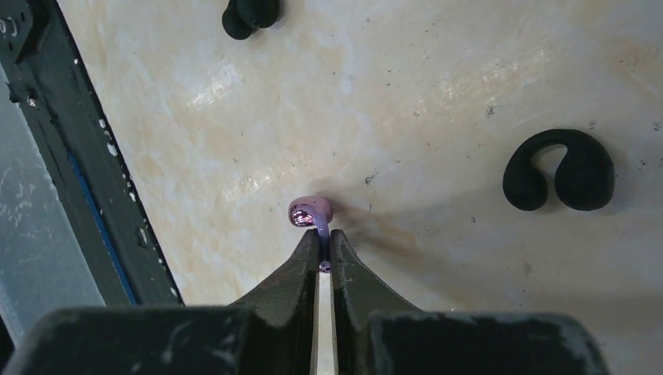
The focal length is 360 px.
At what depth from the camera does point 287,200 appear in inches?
6.64

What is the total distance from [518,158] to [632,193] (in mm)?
30

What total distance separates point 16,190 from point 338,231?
41.0 centimetres

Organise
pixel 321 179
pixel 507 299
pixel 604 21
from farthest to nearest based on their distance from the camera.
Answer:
pixel 321 179 > pixel 507 299 > pixel 604 21

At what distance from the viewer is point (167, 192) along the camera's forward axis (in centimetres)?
22.6

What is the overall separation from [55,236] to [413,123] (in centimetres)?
37.9

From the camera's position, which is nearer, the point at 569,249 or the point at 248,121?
the point at 569,249

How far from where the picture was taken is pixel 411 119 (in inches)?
4.91

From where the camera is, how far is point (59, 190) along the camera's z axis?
1.017 feet

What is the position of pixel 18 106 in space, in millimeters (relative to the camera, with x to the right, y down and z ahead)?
(-271, -71, 316)

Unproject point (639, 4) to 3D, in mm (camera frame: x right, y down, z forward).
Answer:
(74, -44, 85)

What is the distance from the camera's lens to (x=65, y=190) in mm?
302

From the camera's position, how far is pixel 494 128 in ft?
0.36

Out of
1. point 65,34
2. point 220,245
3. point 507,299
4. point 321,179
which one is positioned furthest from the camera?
point 65,34

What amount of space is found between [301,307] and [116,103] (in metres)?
0.22

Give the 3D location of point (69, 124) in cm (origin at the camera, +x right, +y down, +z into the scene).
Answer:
(-19.8, -4.8, 27.4)

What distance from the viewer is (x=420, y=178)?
0.421 feet

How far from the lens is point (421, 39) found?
0.12 meters

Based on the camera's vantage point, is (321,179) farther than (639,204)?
Yes

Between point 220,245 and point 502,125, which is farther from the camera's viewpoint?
point 220,245

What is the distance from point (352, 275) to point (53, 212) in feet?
1.17

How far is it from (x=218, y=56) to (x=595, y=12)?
14.5cm

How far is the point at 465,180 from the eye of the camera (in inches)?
4.71
